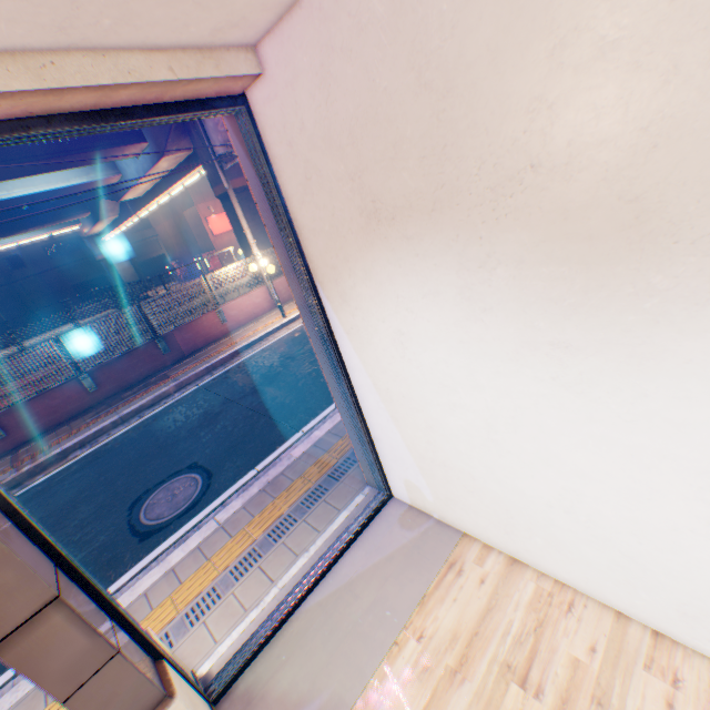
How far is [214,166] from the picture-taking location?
14.3 metres

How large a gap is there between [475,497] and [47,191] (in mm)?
23841

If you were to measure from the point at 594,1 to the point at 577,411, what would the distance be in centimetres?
186

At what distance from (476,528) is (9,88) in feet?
14.5

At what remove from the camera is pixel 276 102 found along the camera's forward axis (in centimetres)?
247

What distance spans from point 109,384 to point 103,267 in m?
45.0

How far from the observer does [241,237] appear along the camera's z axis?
16.0 m

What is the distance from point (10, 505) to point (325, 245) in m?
2.57

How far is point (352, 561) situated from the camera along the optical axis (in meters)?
3.75

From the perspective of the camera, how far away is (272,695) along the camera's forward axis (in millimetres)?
2924

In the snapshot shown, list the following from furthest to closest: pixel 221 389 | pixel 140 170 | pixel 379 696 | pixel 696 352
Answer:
pixel 140 170, pixel 221 389, pixel 379 696, pixel 696 352

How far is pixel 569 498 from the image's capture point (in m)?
2.48

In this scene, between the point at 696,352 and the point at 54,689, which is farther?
the point at 54,689

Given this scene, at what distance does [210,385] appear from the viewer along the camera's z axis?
1007 cm

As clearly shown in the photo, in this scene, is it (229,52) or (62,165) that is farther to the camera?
(62,165)

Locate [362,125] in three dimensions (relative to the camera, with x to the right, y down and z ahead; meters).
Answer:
(0.04, -1.37, 2.12)

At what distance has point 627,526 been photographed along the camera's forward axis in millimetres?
2275

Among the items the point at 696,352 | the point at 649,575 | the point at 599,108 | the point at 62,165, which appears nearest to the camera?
the point at 599,108

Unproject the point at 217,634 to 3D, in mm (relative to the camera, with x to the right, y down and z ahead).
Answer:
(-1354, 2757, 3508)

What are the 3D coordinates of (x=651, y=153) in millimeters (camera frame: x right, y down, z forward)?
(1131, -768, 1354)

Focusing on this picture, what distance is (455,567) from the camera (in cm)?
338

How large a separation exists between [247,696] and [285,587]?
2.88ft

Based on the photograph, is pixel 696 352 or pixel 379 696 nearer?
pixel 696 352
